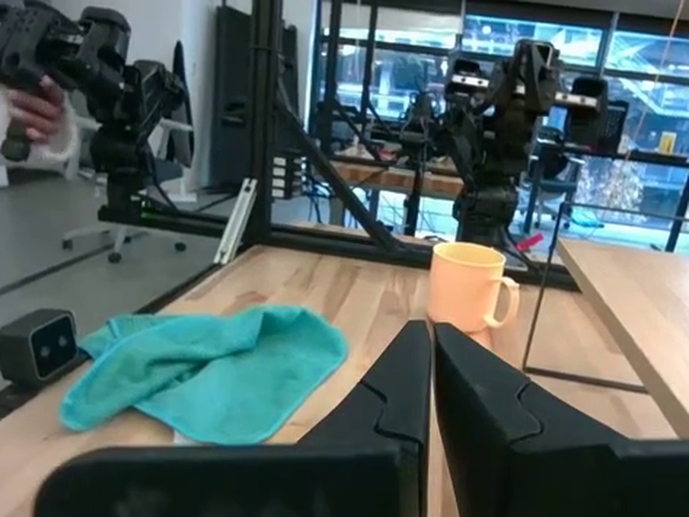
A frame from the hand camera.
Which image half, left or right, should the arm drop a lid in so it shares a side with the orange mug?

right

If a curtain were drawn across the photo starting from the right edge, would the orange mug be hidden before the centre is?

yes

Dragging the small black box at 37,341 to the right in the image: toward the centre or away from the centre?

toward the centre

